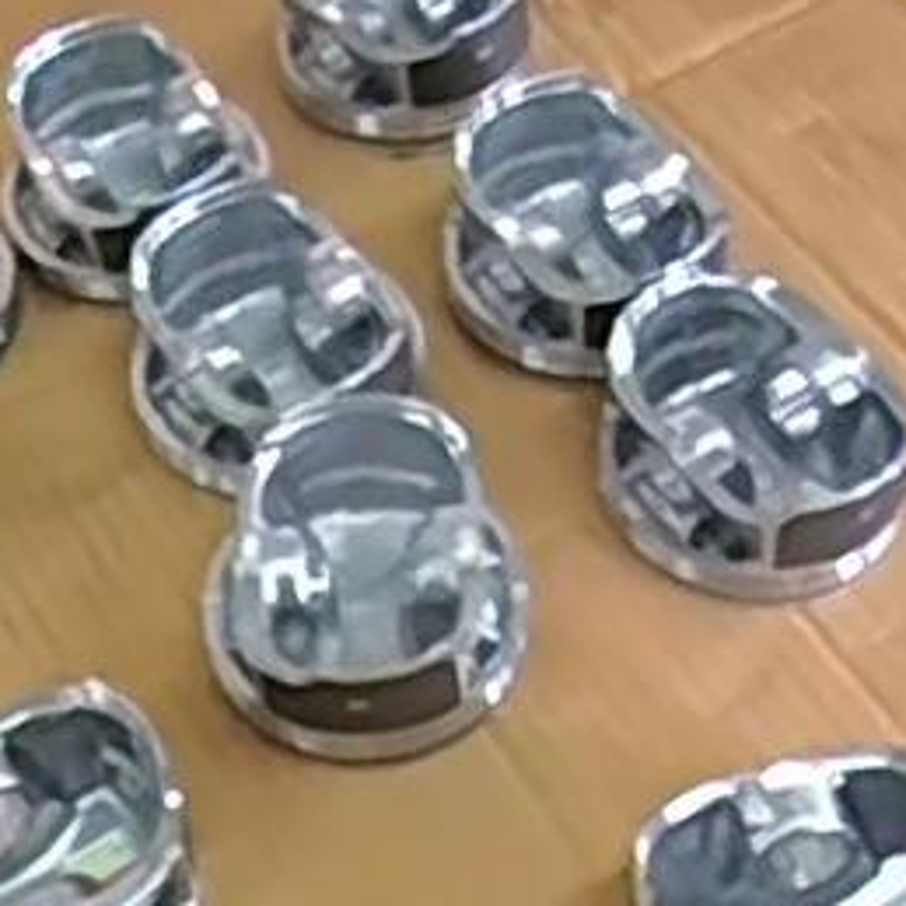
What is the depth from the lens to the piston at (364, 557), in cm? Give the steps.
Edge pixels: (364, 393), (364, 764)
Real size parallel to the image plane ~ 9.8 cm
Size in pixels = 764 - 393 = 371 px
Focal length ~ 2090 px
Depth = focal length * real size / size in pixels = 2090 * 9.8 / 371 = 55.2 cm
